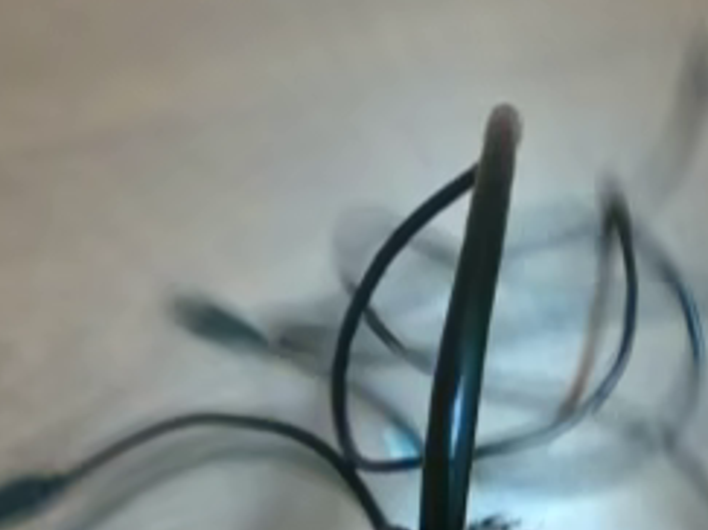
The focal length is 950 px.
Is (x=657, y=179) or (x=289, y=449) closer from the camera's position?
(x=289, y=449)

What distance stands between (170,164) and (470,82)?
145 mm

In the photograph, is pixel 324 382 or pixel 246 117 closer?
pixel 324 382

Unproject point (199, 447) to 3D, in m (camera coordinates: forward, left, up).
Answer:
(0.411, 0.064, -0.077)

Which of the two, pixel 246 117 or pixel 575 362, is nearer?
pixel 575 362

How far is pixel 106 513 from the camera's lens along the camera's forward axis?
40.5 centimetres

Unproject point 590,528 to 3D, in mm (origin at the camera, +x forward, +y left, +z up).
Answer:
(397, -101, -113)

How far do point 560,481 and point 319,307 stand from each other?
130mm

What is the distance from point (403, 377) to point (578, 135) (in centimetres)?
14.2

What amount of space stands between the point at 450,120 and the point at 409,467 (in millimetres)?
161

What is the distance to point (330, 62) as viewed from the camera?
1.494ft

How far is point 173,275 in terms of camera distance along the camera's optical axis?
0.430 meters

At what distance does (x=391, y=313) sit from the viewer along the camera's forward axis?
16.66 inches

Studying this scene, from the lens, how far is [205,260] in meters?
0.432

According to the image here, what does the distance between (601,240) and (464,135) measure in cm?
8.1

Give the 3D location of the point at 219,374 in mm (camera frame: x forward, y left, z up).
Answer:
(419, 56, -47)

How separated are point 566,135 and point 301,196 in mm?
128

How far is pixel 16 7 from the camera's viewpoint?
46.6cm

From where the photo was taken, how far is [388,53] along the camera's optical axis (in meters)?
0.456

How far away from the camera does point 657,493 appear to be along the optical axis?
40.0 centimetres

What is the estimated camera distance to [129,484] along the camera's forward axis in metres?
0.408
